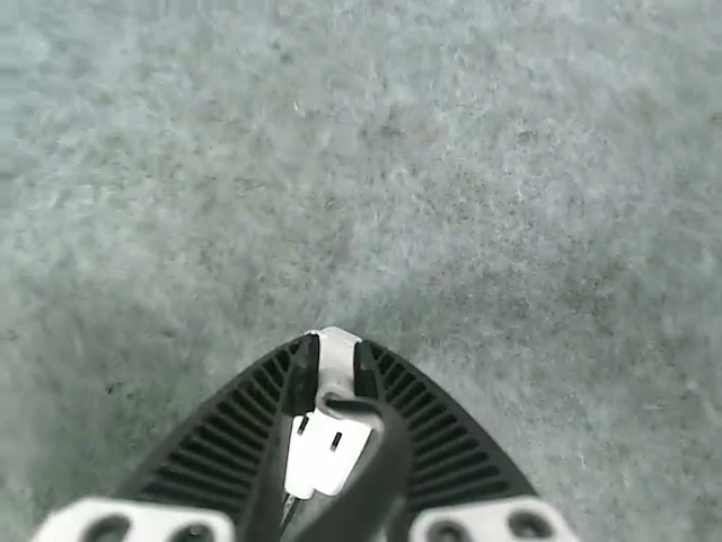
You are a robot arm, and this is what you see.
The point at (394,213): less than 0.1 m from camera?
nope
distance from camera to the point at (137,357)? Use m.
around 0.213 m
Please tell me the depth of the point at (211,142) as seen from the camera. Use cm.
around 22.8 cm
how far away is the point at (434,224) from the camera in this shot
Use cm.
around 20.7 cm
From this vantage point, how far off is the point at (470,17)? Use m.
around 0.219 m
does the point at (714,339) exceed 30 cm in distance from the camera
nope
